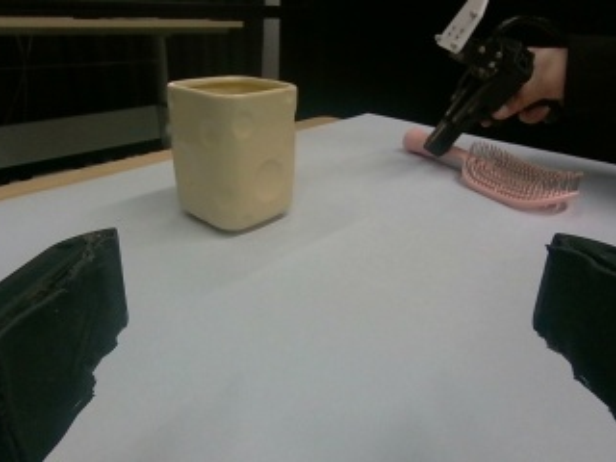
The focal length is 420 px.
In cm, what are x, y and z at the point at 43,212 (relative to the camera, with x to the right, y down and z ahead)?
(-23.3, -1.6, 35.5)

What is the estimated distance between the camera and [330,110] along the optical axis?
1523mm

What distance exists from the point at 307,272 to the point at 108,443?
16.2 cm

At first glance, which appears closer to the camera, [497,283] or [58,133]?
[497,283]

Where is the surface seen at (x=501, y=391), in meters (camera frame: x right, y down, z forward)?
(0.096, 0.080, 0.210)

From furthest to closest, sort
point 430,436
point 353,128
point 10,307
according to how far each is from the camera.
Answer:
point 353,128 > point 430,436 > point 10,307

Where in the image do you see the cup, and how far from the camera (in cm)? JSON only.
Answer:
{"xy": [231, 149], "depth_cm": 29.9}

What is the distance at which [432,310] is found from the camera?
0.264 m

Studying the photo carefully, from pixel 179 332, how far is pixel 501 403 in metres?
0.170

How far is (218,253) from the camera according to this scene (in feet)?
1.021

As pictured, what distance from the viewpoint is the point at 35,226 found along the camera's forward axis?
1.085ft

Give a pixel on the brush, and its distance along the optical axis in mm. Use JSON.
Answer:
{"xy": [514, 174], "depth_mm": 457}

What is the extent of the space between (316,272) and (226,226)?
8.5 cm

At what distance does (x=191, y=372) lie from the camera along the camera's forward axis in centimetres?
20.7

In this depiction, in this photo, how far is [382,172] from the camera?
0.492 metres

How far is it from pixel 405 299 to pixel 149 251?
18.7 centimetres

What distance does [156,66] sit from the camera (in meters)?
1.694

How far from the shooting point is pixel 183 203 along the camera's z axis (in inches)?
13.84

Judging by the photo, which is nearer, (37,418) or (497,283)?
(37,418)
